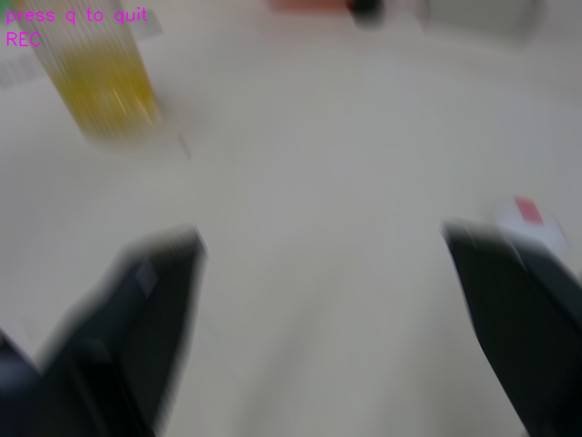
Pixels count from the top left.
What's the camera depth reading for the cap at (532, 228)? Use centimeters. 20.8cm
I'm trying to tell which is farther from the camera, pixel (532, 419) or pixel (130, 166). pixel (130, 166)
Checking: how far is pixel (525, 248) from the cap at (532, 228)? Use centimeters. 16.4cm
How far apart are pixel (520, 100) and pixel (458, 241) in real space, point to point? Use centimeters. 29.0cm
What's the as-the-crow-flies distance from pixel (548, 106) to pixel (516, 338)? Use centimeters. 31.7cm
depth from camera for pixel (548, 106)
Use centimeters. 30.5cm
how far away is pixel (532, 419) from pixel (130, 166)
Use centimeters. 28.4cm
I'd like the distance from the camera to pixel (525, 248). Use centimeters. 7.4cm
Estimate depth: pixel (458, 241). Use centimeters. 9.7cm
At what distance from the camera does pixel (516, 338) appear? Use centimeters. 7.2cm
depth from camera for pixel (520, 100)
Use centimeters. 31.3cm
